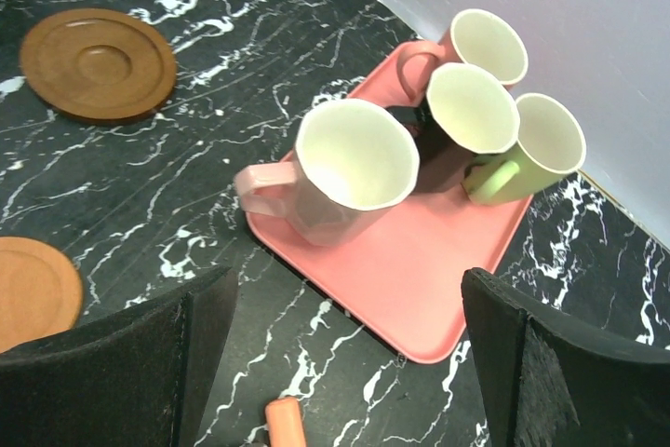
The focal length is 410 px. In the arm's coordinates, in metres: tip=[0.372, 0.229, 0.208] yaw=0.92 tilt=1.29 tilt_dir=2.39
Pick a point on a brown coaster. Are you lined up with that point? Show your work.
Brown coaster: at (97, 60)
Where the gripper would land if lowered vertically: (277, 340)
Gap right in the image ≈ -0.169 m
Gap up in the image ≈ 0.218 m
Image right, in the arm's axes = (cos(yaw), sin(yaw)) = (cos(0.92), sin(0.92)) = (0.606, 0.796)
Image up, in the arm's axes = (-sin(yaw), cos(yaw)) = (-0.796, 0.606)
Move = gap right × image right + gap up × image up = -0.169 × (0.606, 0.796) + 0.218 × (-0.796, 0.606) = (-0.276, -0.002) m
Target = tip + move = (0.372, 0.229) + (-0.276, -0.002) = (0.096, 0.227) m
Length of the move = √((-0.276)² + (-0.002)²) = 0.276 m
Lined up (within 0.02 m)? 0.276 ≥ 0.02, so no
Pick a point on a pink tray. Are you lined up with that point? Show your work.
Pink tray: at (391, 274)
Where the gripper would land if lowered vertically: (277, 340)
Gap right in the image ≈ 0.097 m
Gap up in the image ≈ 0.061 m
Image right, in the arm's axes = (cos(yaw), sin(yaw)) = (cos(0.92), sin(0.92)) = (0.606, 0.796)
Image up, in the arm's axes = (-sin(yaw), cos(yaw)) = (-0.796, 0.606)
Move = gap right × image right + gap up × image up = 0.097 × (0.606, 0.796) + 0.061 × (-0.796, 0.606) = (0.010, 0.114) m
Target = tip + move = (0.372, 0.229) + (0.010, 0.114) = (0.382, 0.343) m
Length of the move = √(0.010² + 0.114²) = 0.114 m
Lined up (within 0.02 m)? 0.114 ≥ 0.02, so no
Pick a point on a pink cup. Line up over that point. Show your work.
Pink cup: at (481, 42)
Where the gripper would land if lowered vertically: (277, 340)
Gap right in the image ≈ 0.155 m
Gap up in the image ≈ 0.265 m
Image right, in the arm's axes = (cos(yaw), sin(yaw)) = (cos(0.92), sin(0.92)) = (0.606, 0.796)
Image up, in the arm's axes = (-sin(yaw), cos(yaw)) = (-0.796, 0.606)
Move = gap right × image right + gap up × image up = 0.155 × (0.606, 0.796) + 0.265 × (-0.796, 0.606) = (-0.117, 0.284) m
Target = tip + move = (0.372, 0.229) + (-0.117, 0.284) = (0.255, 0.513) m
Length of the move = √((-0.117)² + 0.284²) = 0.307 m
Lined up before the move (within 0.02 m)? 0.307 ≥ 0.02, so no
